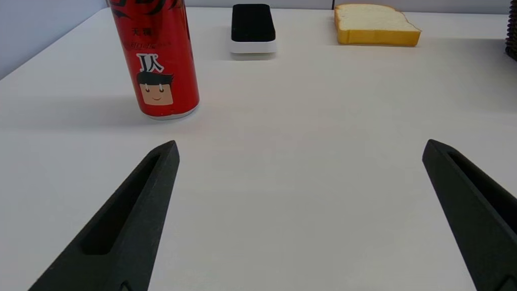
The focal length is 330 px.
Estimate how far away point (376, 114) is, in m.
0.34
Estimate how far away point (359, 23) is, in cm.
48.7
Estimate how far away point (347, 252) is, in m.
0.21
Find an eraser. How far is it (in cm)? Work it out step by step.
Position in the image: (252, 26)
Edges: (231, 29), (274, 29)
Apparent size = 274 - 231 = 43 px
Actual size ≈ 6.3 cm
Distance = focal length * actual size / apparent size = 330 * 6.3 / 43 = 48.3 cm
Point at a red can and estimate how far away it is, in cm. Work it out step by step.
Position in the image: (157, 50)
Edges: (123, 51), (190, 40)
Apparent size = sqrt((190 - 123)^2 + (51 - 40)^2) = 68 px
Actual size ≈ 5.7 cm
Distance = focal length * actual size / apparent size = 330 * 5.7 / 68 = 27.7 cm
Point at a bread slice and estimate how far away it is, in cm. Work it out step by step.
Position in the image: (372, 24)
Edges: (334, 23), (414, 26)
Apparent size = sqrt((414 - 334)^2 + (26 - 23)^2) = 80 px
Actual size ≈ 11.7 cm
Distance = focal length * actual size / apparent size = 330 * 11.7 / 80 = 48.3 cm
